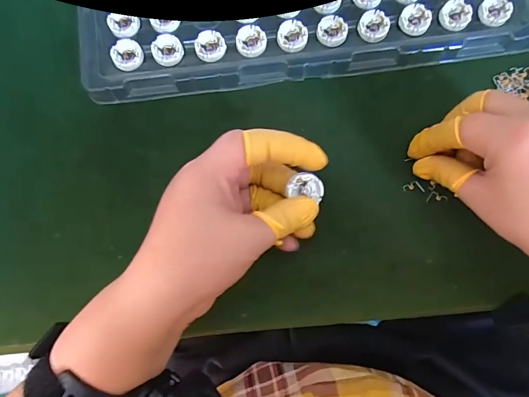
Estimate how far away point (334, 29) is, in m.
0.27
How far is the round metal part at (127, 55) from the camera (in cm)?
27.0
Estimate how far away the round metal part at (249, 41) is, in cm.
27.2
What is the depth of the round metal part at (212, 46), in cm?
27.0
